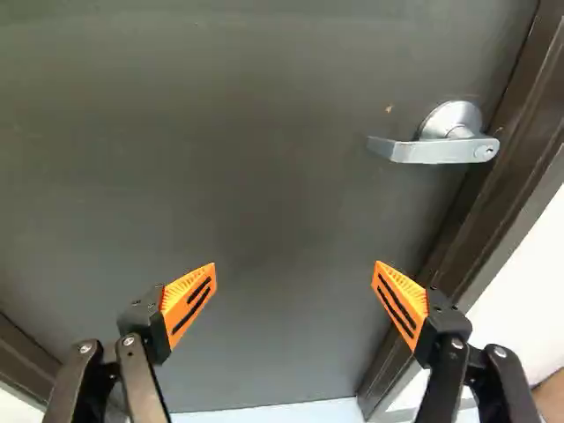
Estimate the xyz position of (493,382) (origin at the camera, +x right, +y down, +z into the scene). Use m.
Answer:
(0.093, 0.074, 0.092)

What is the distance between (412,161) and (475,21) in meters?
0.171

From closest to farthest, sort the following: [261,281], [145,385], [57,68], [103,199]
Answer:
1. [145,385]
2. [57,68]
3. [103,199]
4. [261,281]

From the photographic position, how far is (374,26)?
0.732 feet

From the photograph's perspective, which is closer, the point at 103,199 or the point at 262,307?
the point at 103,199

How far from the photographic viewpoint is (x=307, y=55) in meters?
0.234

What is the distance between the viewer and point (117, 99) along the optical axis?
0.788 ft

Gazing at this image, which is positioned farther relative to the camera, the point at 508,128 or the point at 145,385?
the point at 508,128

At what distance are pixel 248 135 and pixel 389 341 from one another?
2.123 ft

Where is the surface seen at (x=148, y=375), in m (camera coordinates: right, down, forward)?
(-0.061, 0.067, 0.089)

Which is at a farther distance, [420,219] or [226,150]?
[420,219]

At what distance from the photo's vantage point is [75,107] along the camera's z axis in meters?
0.239

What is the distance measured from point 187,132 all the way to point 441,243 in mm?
462

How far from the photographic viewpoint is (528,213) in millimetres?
266

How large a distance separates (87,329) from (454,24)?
0.821 m

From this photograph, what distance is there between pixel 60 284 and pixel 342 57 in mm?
592

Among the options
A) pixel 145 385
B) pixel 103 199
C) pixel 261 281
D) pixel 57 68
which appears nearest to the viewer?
pixel 145 385

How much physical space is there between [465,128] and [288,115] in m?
0.230

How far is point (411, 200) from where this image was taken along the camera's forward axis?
350 mm

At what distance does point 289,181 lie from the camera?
31.3 cm

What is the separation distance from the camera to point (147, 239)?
34.6 centimetres

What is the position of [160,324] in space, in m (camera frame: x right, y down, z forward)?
(-0.071, 0.057, 0.115)

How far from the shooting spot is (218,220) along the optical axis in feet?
1.114
